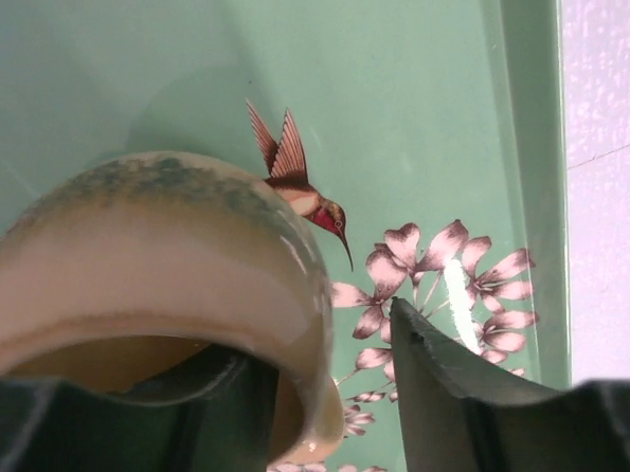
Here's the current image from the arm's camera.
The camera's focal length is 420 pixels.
Seen through the front of a slide of this image, which side holds the tan mug near (161, 256), right or left? Answer in JSON.
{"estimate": "left"}
For someone facing the lens head-on, which arm, left or right, would have to reach across their body to touch the tan mug near (161, 256)? Answer in JSON.
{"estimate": "left"}
Rotating the image by a full turn, which half holds the green tray near (425, 105), right or left? Answer in JSON.
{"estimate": "right"}
